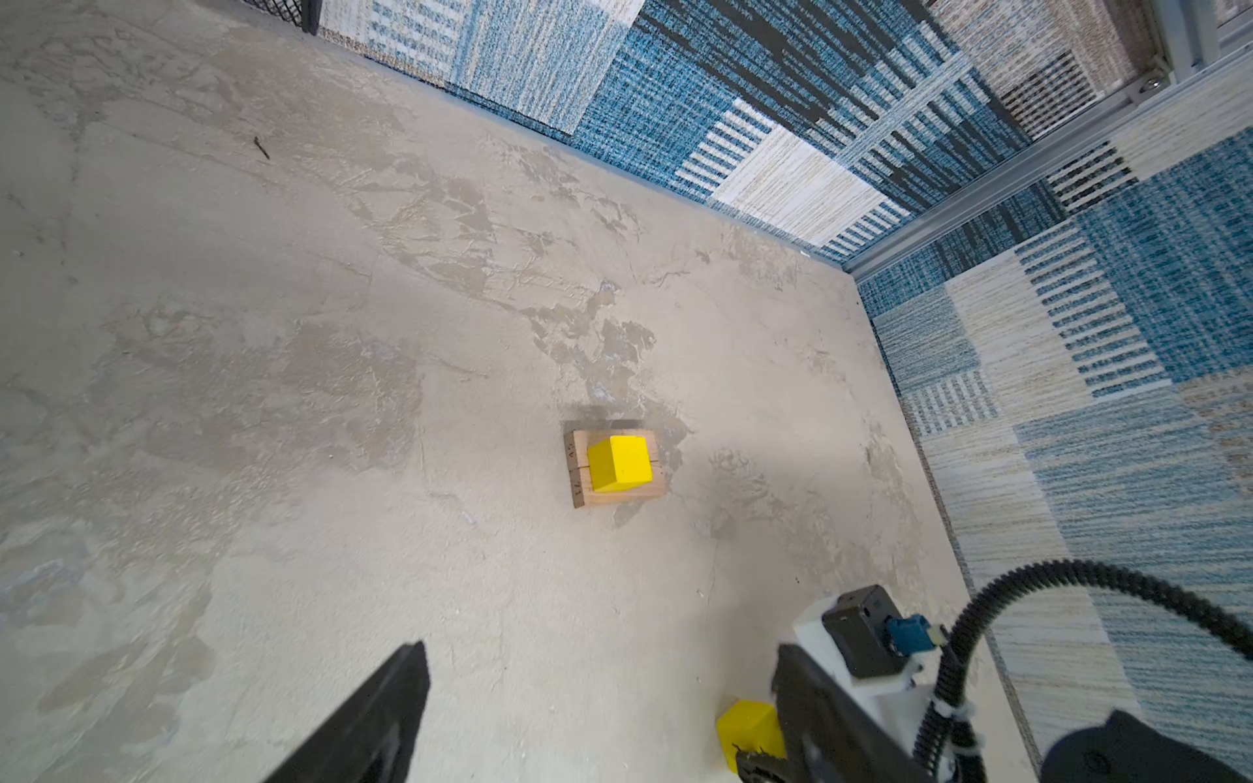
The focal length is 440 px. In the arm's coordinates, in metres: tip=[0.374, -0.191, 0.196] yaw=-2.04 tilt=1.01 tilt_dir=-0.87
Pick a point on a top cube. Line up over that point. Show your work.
Top cube: at (620, 462)
Spot straight below the gripper: (417, 610)
Gap right in the image ≈ 0.105 m
Gap up in the image ≈ 0.080 m
Image right, in the arm's axes = (cos(yaw), sin(yaw)) = (cos(-2.04), sin(-2.04)) = (-0.452, -0.892)
Image up, in the arm's axes = (-sin(yaw), cos(yaw)) = (0.892, -0.452)
Move = gap right · image right + gap up · image up = 0.105 · (-0.452, -0.892) + 0.080 · (0.892, -0.452) = (0.024, -0.130) m
Goal = tip + move = (0.374, -0.191) + (0.024, -0.130) = (0.398, -0.321) m
Distance to move = √(0.024² + (-0.130)²) = 0.132 m
Already lined up (within 0.02 m)? 0.132 ≥ 0.02, so no
